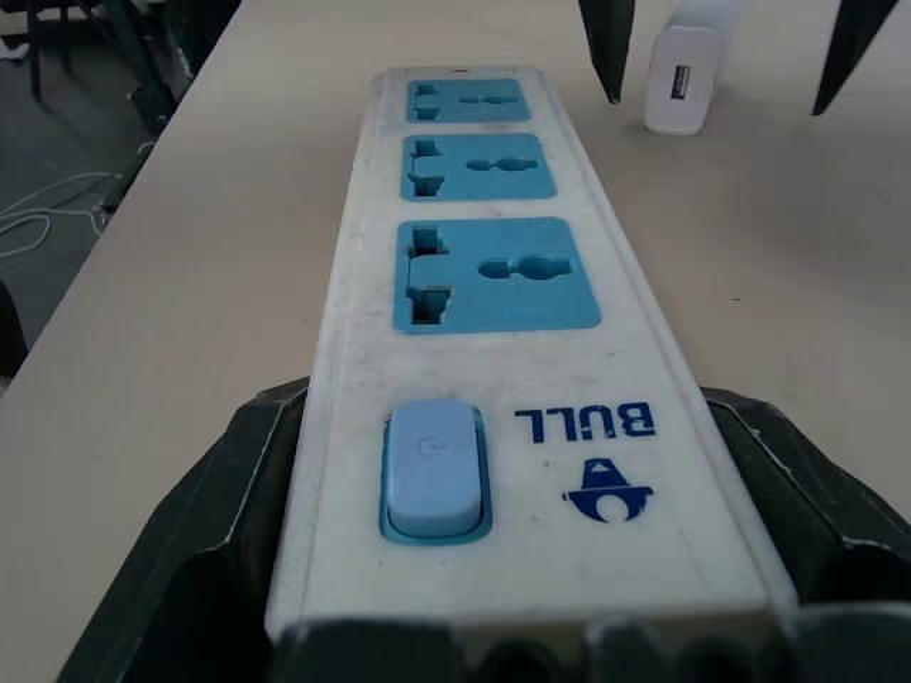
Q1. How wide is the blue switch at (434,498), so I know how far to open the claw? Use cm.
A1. About 1 centimetre.

